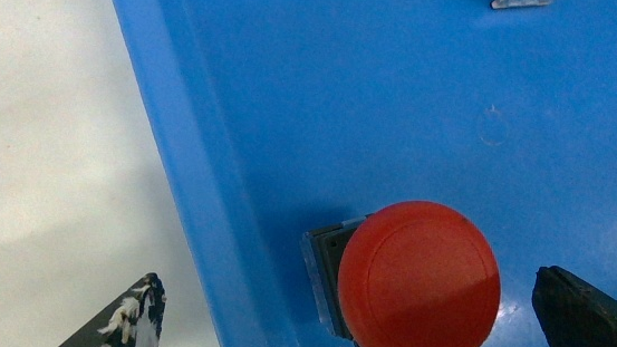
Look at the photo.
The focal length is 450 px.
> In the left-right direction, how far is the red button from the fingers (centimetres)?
1.4 cm right
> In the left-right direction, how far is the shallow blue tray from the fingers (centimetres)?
6.1 cm left
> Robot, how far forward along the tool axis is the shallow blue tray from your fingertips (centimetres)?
6.5 cm
